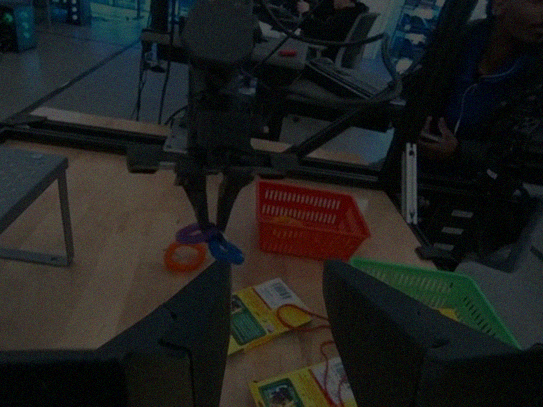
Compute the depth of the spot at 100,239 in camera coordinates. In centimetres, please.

45 cm, roughly.

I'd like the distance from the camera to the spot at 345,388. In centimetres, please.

I'd estimate 33 cm.

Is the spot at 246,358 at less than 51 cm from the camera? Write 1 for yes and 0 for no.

1

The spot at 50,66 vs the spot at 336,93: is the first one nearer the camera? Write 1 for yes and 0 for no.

0

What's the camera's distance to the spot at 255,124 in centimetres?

It's roughly 35 cm from the lens.

